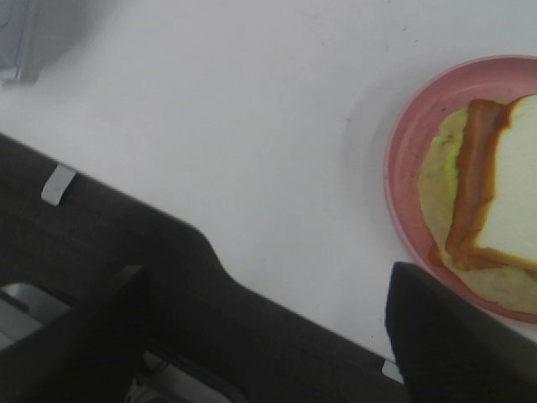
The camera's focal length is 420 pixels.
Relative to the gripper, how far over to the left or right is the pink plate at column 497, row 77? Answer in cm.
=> right: 19.5 centimeters
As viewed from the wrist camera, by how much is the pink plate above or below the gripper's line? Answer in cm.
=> up: 3.0 centimeters
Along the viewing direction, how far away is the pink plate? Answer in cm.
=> about 35.2 centimeters
